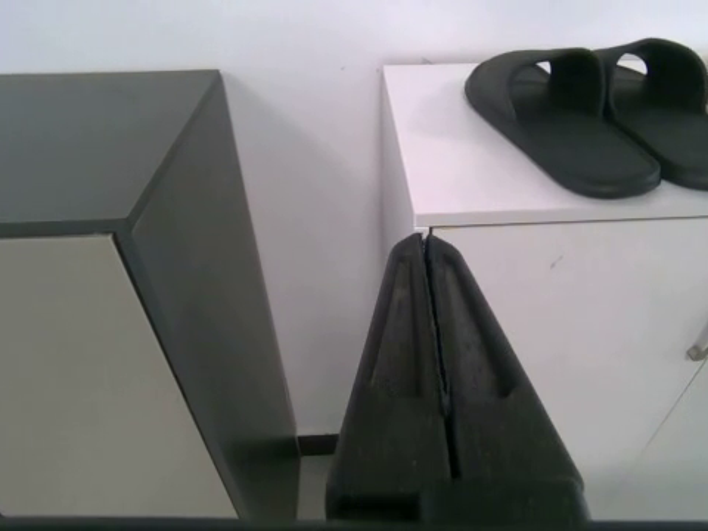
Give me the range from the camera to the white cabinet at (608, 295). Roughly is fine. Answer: 0.33 meters
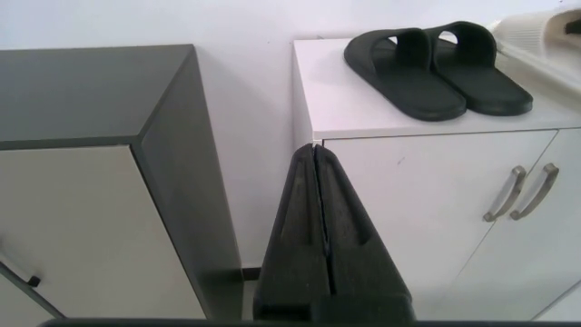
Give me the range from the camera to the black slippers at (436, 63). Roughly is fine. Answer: 0.35 meters
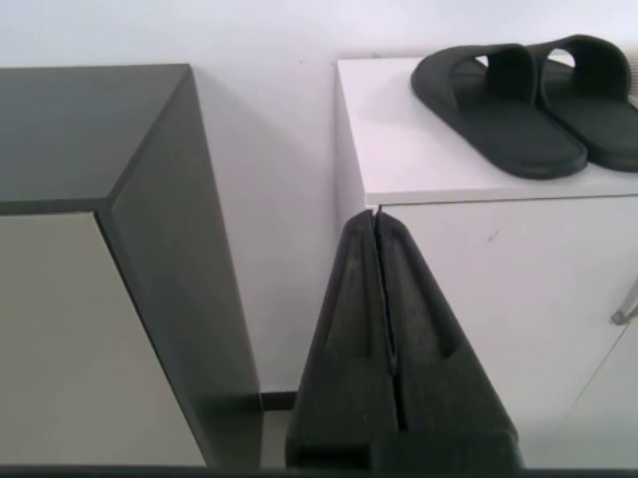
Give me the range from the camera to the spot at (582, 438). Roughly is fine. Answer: 0.53 meters
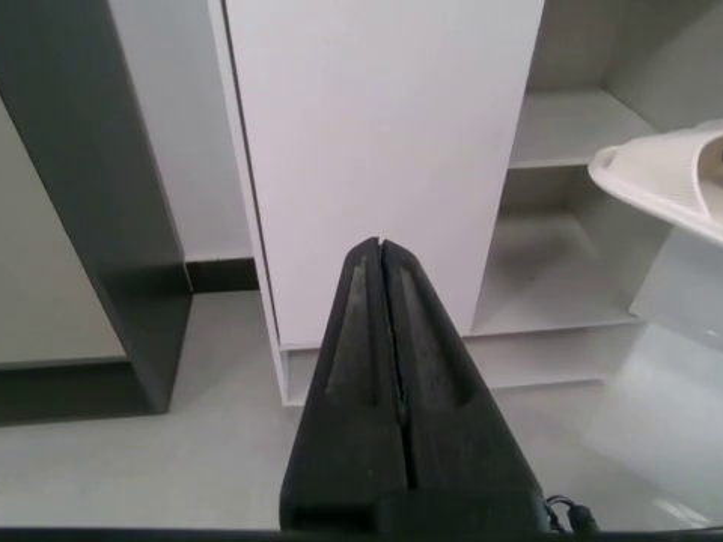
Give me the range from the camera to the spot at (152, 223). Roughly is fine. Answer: 0.68 meters
